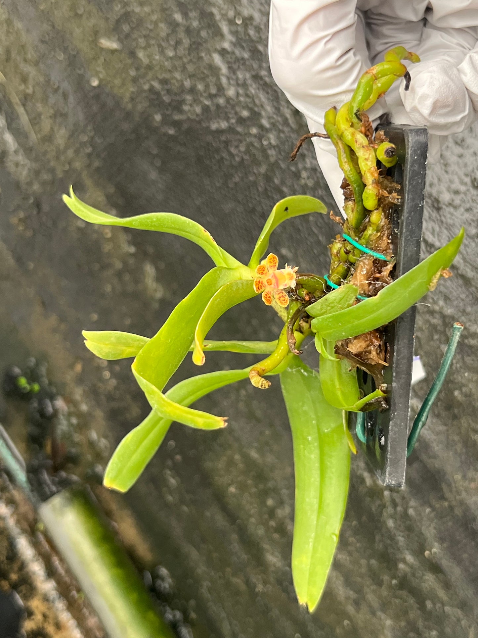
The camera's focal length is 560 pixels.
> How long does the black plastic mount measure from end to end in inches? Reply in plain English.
I'd guess 6 inches.
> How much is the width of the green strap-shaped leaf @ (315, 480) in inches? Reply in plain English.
Maybe 1 inch.
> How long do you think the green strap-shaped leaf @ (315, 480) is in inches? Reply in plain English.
It's about 4 inches long.
